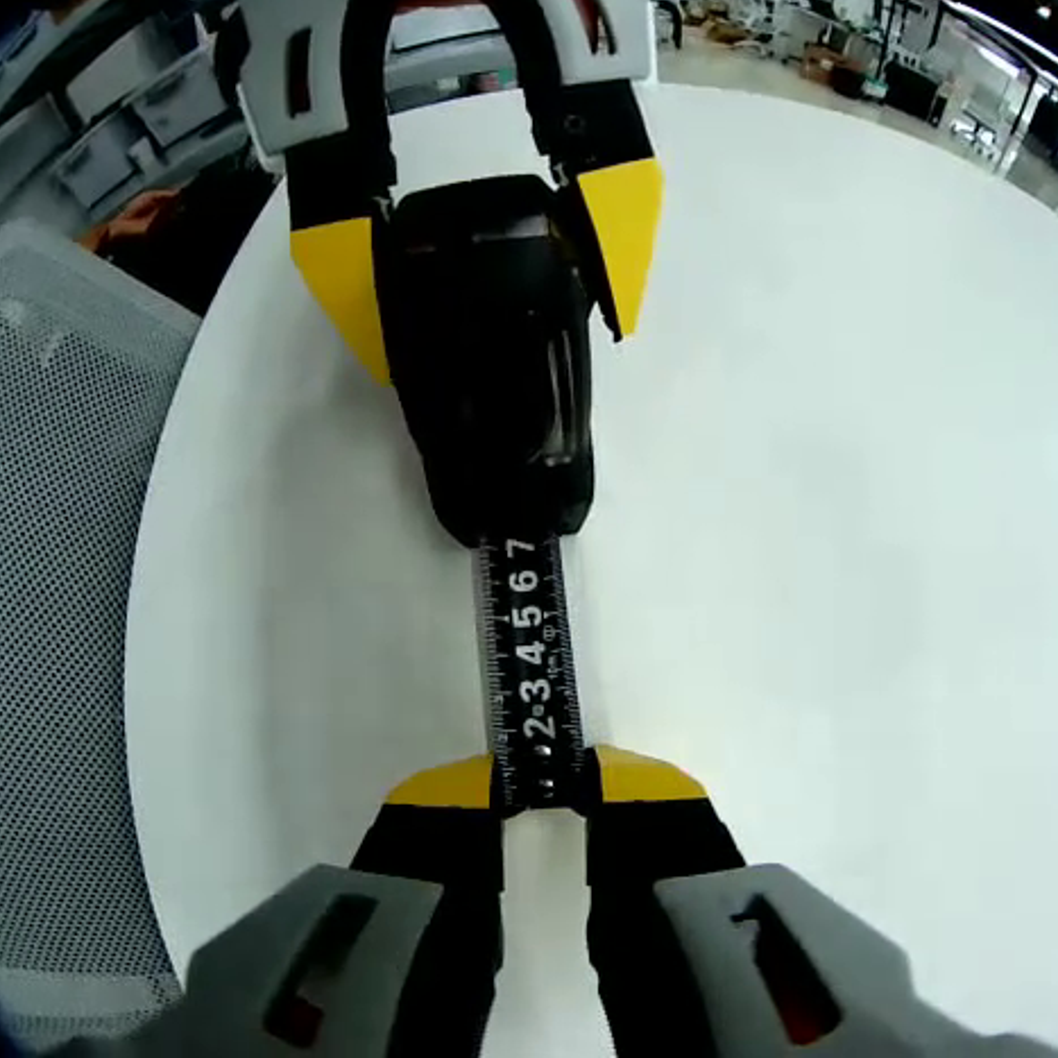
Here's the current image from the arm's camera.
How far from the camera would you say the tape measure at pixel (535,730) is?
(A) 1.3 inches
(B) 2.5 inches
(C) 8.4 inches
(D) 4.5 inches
(D)
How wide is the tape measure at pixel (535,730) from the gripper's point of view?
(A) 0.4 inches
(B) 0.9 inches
(B)
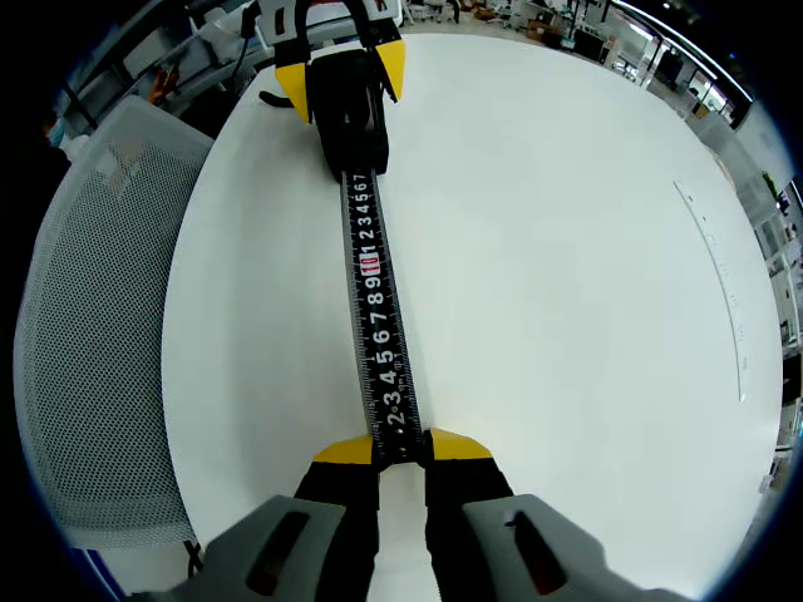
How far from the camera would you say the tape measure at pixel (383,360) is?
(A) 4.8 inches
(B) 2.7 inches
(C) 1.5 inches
(A)
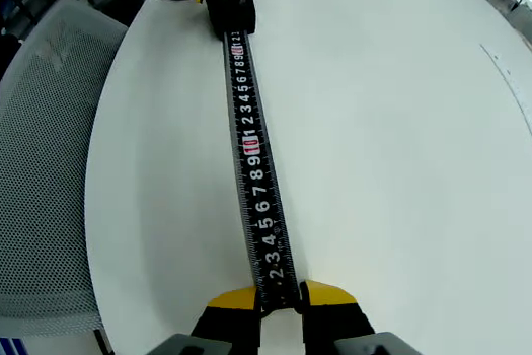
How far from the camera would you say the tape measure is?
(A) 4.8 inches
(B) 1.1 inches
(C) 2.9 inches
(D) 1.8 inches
(A)
